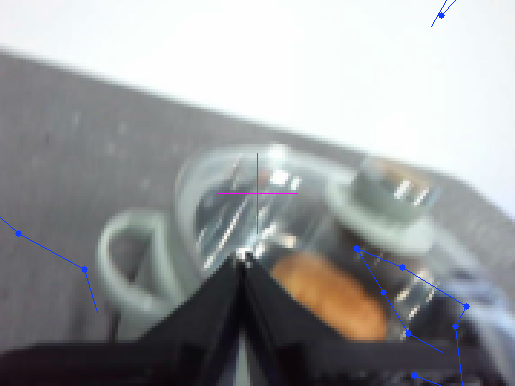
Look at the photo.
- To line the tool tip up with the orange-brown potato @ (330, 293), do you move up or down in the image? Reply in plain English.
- Pointing the TCP at the orange-brown potato @ (330, 293) means moving it in the image down.
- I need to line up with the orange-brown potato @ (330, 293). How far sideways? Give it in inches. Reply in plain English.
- The off-center distance of the orange-brown potato @ (330, 293) from the gripper centerline is 2.6 inches right.
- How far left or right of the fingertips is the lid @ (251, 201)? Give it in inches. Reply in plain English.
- The left/right gap between the gripper fingers and the lid @ (251, 201) measures 0.4 inches right.
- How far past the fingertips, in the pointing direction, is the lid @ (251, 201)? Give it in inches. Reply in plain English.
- The fingertips would draw level with the lid @ (251, 201) after a forward move of 7.4 inches.
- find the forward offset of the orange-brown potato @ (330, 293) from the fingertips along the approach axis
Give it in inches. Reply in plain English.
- Along the tool axis, the orange-brown potato @ (330, 293) sits beyond the tool tip by 5.2 inches.
